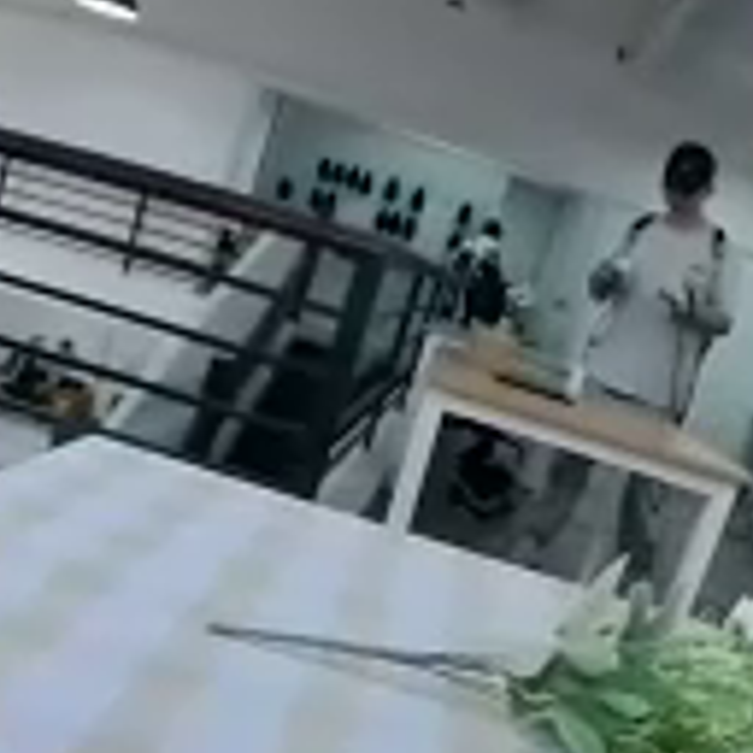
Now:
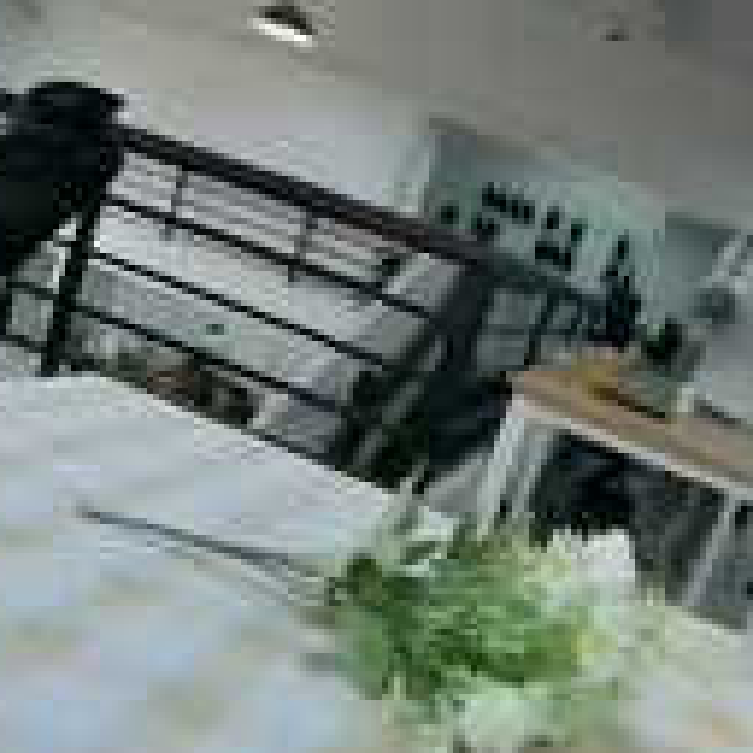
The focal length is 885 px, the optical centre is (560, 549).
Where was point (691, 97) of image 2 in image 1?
[529, 61]
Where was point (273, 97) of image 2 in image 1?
[98, 76]
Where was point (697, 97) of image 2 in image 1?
[535, 61]
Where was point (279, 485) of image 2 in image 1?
[354, 557]
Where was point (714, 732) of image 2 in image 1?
out of view
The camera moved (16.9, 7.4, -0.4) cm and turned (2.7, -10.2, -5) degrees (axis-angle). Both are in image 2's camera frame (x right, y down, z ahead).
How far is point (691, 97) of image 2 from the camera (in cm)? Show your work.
Same point in image 1: (529, 61)
Lens distortion: too large to triangulate
Depth: about 418.5 cm
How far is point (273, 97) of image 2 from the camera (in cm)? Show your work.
Same point in image 1: (98, 76)
Lens distortion: too large to triangulate
Depth: about 427.3 cm
